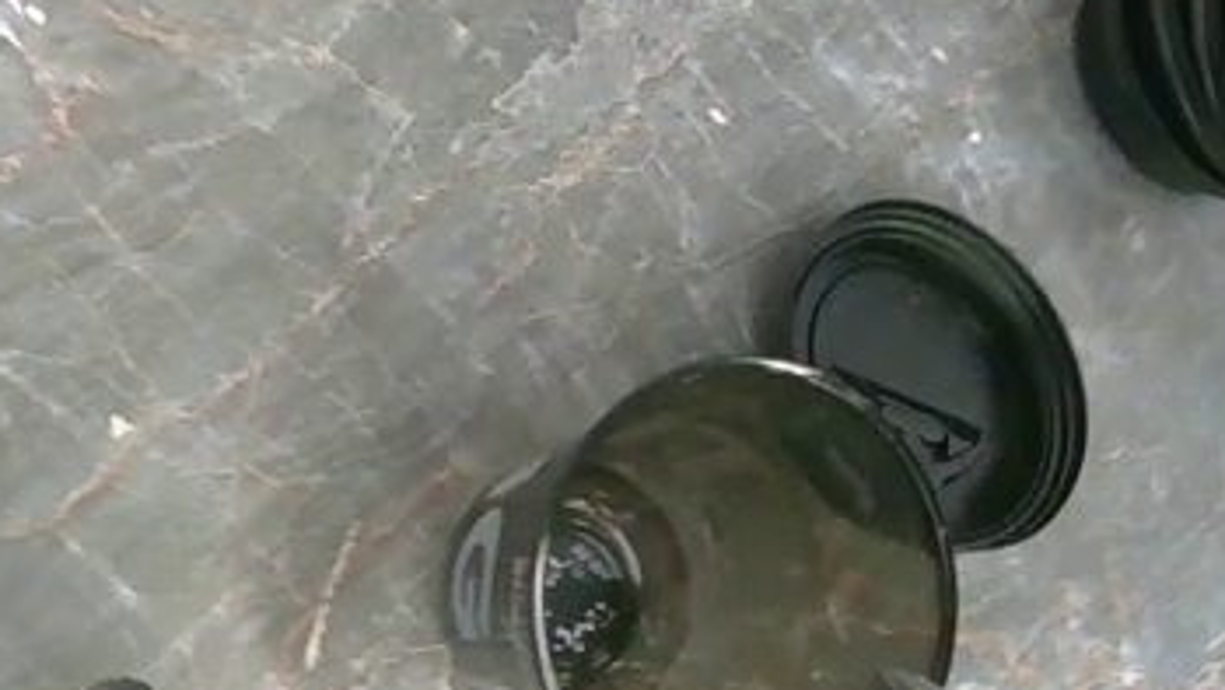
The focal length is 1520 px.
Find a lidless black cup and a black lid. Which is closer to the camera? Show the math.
Lidless black cup: pixel (701, 572), depth ≈ 35.2 cm
Black lid: pixel (918, 309), depth ≈ 39.1 cm
Comparison: 35.2 < 39.1
Answer: lidless black cup
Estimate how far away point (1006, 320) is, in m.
0.394
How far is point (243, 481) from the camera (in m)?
0.335
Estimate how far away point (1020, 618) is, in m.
0.413
